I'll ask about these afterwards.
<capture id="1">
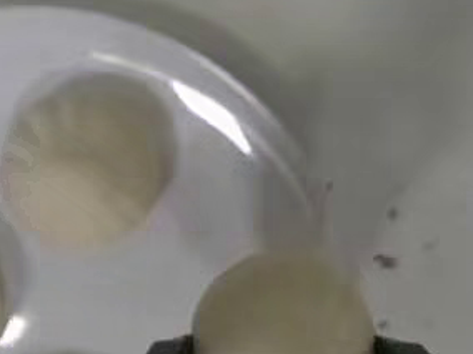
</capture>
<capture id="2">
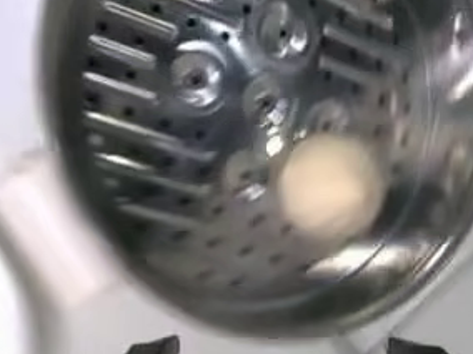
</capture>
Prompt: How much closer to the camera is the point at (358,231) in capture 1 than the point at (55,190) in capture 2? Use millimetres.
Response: 118

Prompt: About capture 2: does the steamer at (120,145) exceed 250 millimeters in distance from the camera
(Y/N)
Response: Y

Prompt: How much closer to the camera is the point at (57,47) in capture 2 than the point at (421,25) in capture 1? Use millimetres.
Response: 84

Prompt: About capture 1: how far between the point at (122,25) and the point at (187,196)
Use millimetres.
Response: 111

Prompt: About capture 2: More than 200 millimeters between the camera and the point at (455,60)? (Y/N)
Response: Y

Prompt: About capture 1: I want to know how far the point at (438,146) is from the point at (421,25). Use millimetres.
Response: 86

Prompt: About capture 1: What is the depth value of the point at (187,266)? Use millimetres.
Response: 341

